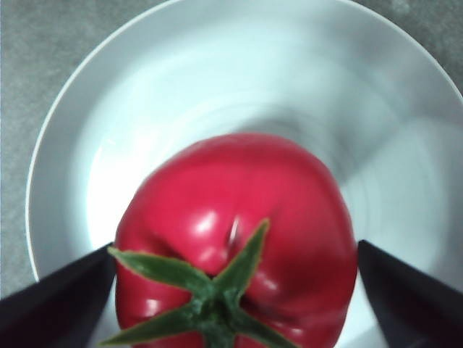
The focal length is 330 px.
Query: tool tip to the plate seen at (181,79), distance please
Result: roughly 7.6 cm
